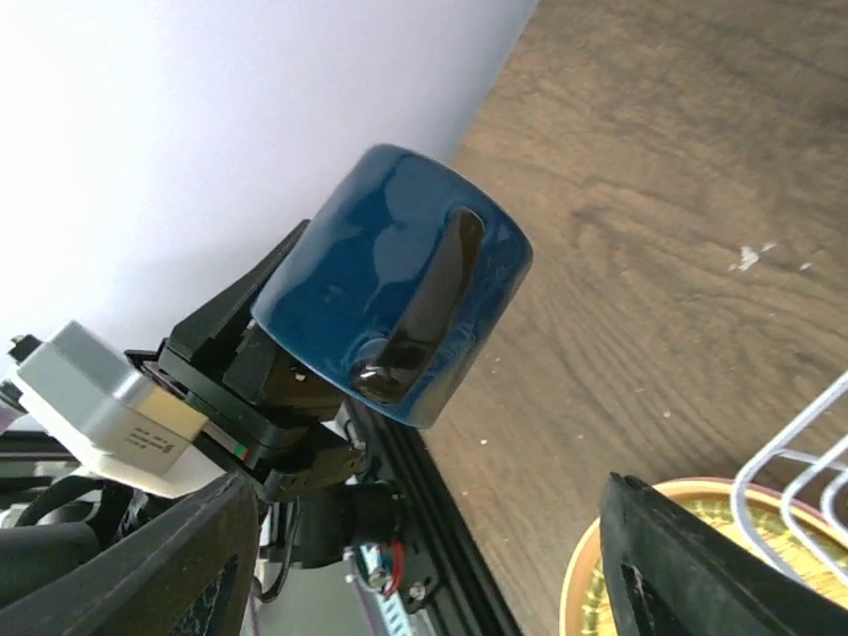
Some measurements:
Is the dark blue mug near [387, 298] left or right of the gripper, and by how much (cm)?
1.4 left
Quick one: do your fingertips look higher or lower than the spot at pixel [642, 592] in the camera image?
higher
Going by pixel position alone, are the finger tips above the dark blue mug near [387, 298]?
no
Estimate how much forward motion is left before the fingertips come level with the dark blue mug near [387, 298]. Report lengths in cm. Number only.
8.6
